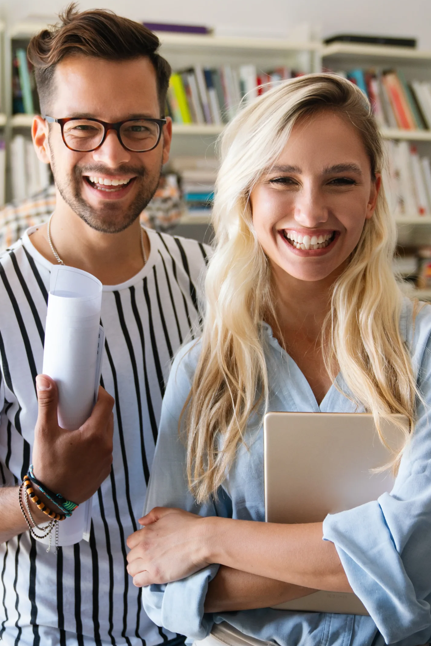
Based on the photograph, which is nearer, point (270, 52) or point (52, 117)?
point (52, 117)

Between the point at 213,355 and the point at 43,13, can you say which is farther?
the point at 43,13

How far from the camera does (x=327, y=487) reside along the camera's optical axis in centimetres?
111

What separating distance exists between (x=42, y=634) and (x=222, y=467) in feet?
1.40

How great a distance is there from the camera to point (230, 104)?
409 cm

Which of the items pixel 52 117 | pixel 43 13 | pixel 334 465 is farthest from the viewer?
pixel 43 13

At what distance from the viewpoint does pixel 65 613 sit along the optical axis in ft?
4.08

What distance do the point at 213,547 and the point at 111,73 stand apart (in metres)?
0.83

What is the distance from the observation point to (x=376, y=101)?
431 centimetres

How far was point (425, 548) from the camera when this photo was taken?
3.29ft

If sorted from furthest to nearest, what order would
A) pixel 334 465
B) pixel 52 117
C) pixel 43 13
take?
pixel 43 13
pixel 52 117
pixel 334 465

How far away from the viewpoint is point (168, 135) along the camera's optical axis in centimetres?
143

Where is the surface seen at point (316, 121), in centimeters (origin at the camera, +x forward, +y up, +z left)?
(120, 34, -17)

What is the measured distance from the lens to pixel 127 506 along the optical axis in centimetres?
128

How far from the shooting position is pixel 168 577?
1097mm

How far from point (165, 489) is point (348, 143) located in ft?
2.14

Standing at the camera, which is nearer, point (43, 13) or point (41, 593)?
point (41, 593)

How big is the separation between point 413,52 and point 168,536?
3.92 metres

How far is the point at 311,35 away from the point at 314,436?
12.2ft

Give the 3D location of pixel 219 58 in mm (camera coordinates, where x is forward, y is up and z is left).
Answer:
(4305, 1598, -24)

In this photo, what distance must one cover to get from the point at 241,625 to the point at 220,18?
398cm

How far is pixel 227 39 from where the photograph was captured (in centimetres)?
392

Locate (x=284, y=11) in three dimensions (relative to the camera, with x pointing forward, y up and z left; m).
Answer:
(4.45, 1.94, -0.43)
